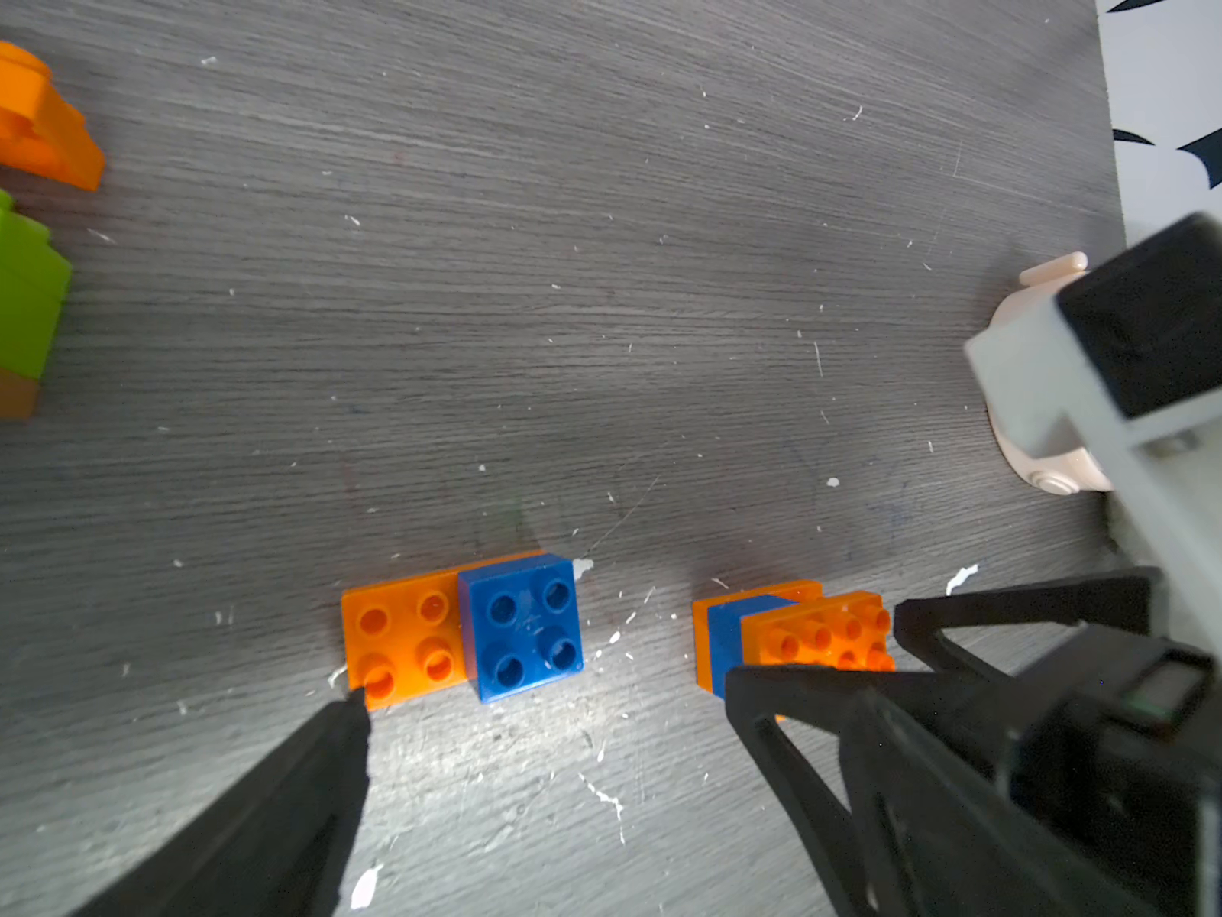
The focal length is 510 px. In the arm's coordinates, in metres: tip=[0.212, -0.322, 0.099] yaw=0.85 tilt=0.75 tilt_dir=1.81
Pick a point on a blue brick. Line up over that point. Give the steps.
Blue brick: pixel (519, 603)
Going straight down, the gripper lands at: (507, 663)
Offset right in the image ~ 0.003 m
Offset up in the image ~ 0.015 m
Image right, in the arm's axes = (cos(yaw), sin(yaw)) = (cos(0.85), sin(0.85)) = (0.660, 0.751)
Image up, in the arm's axes = (-sin(yaw), cos(yaw)) = (-0.751, 0.660)
Move = offset right * image right + offset up * image up = 0.003 * (0.660, 0.751) + 0.015 * (-0.751, 0.660) = (-0.009, 0.012) m
Target = tip + move = (0.212, -0.322) + (-0.009, 0.012) = (0.203, -0.310) m
Distance to move = sqrt((-0.009)**2 + 0.012**2) = 0.015 m
Lined up before moving (within 0.02 m)? 0.015 < 0.02, so yes
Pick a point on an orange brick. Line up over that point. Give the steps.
Orange brick: pixel (402, 619)
Going straight down, the gripper lands at: (507, 663)
Offset right in the image ~ -0.024 m
Offset up in the image ~ 0.009 m
Image right, in the arm's axes = (cos(yaw), sin(yaw)) = (cos(0.85), sin(0.85)) = (0.660, 0.751)
Image up, in the arm's axes = (-sin(yaw), cos(yaw)) = (-0.751, 0.660)
Move = offset right * image right + offset up * image up = -0.024 * (0.660, 0.751) + 0.009 * (-0.751, 0.660) = (-0.023, -0.012) m
Target = tip + move = (0.212, -0.322) + (-0.023, -0.012) = (0.189, -0.334) m
Distance to move = sqrt((-0.023)**2 + (-0.012)**2) = 0.026 m
Lined up before moving (within 0.02 m)? 0.026 >= 0.02, so no
